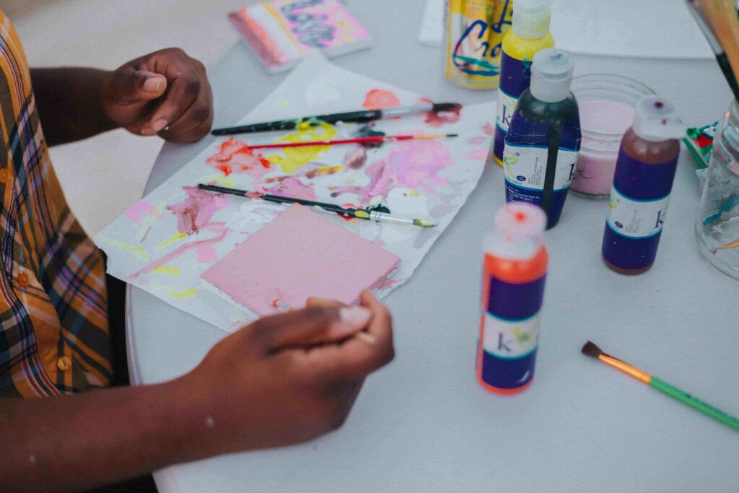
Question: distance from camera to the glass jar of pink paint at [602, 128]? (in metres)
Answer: 0.982

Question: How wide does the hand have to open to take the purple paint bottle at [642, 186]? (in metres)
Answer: 0.045

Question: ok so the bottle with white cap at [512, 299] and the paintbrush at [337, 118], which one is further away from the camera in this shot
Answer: paintbrush

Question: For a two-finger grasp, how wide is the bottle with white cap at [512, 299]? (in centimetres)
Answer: 4.4

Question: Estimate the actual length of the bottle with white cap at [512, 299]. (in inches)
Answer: 5.6

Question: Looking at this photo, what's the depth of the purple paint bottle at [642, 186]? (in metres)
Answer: 0.852

